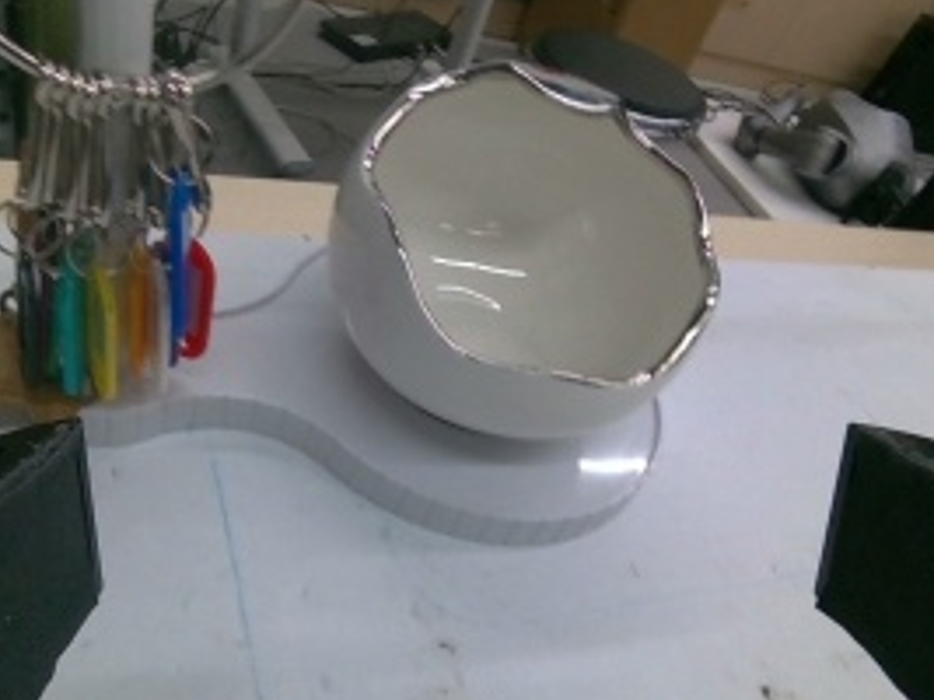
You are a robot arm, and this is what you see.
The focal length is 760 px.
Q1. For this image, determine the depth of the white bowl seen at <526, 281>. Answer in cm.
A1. 31.3 cm

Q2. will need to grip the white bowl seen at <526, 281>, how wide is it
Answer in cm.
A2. 12.6 cm

